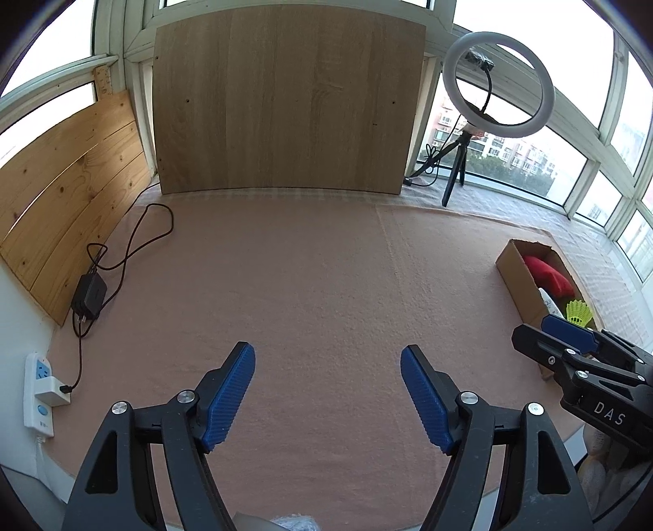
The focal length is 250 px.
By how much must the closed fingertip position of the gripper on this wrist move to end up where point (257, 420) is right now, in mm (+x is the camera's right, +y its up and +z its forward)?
(-72, -110, 90)

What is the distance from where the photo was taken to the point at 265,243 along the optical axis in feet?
1.265

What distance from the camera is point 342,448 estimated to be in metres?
0.210

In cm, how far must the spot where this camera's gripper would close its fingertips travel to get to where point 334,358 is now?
15.7

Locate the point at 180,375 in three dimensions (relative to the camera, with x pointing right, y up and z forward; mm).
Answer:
(-170, -111, 237)

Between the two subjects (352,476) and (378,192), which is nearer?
(352,476)

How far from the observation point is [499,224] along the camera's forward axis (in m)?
0.521

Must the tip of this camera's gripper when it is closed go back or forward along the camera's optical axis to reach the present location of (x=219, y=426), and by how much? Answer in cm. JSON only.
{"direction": "back", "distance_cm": 6.3}

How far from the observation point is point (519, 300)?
0.343 meters

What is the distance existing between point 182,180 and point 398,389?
21.98 inches

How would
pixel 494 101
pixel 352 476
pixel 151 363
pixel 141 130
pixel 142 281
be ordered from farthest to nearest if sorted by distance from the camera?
pixel 141 130 → pixel 494 101 → pixel 142 281 → pixel 151 363 → pixel 352 476

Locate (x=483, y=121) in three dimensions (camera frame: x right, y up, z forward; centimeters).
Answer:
(35.3, 35.7, 40.8)

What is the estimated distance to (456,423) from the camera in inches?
2.45

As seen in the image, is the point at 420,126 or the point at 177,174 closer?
the point at 177,174

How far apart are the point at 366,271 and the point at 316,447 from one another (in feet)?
0.811

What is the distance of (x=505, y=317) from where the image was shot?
0.335 m

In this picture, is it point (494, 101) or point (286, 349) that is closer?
point (286, 349)

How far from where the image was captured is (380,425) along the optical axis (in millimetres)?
229

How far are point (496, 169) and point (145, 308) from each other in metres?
0.988

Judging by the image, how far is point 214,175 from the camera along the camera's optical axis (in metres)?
0.461

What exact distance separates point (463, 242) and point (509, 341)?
0.218m

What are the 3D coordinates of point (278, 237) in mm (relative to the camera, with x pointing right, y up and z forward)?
(-80, 65, 396)

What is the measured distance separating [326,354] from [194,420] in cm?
22.4

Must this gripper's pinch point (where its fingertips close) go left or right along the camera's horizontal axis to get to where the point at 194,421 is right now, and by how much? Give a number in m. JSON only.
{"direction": "left", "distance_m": 0.042}

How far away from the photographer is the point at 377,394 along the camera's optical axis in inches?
9.93

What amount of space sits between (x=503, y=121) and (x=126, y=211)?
2.898 feet

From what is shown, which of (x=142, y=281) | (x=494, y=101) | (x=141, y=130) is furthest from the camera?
(x=141, y=130)
